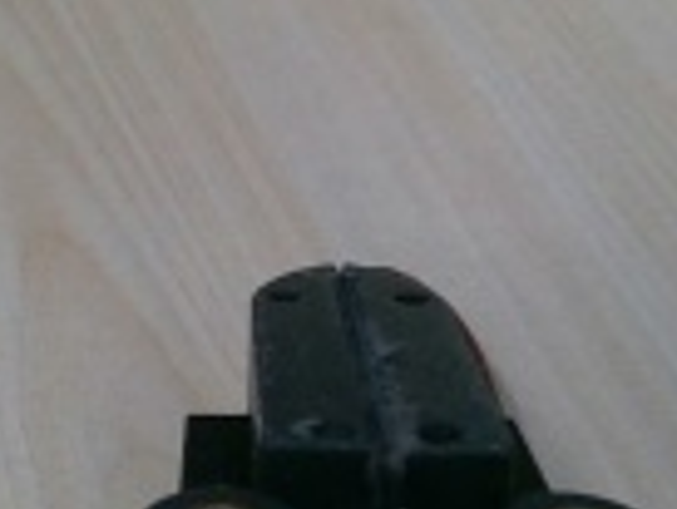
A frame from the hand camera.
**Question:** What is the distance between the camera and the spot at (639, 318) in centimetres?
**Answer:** 14.8

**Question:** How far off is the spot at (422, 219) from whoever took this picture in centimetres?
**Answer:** 15.6

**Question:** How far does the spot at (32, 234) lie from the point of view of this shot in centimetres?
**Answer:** 15.5

